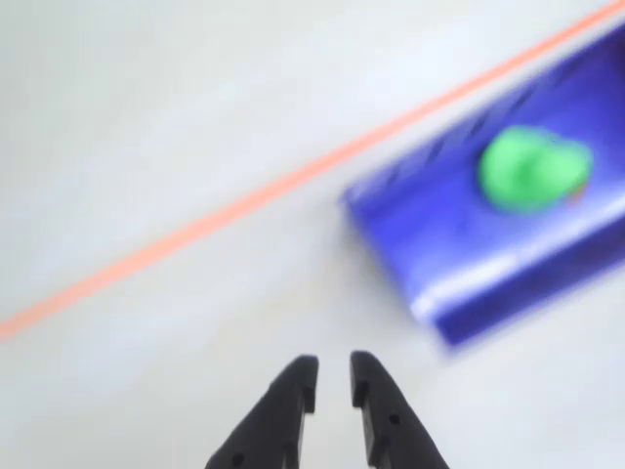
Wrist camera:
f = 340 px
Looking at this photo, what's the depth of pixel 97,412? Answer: 27.1 cm
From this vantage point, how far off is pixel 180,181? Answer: 30.1 cm
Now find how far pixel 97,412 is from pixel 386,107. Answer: 34.7 cm
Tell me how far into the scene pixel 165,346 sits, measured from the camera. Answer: 27.7 cm
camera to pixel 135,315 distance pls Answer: 28.9 cm
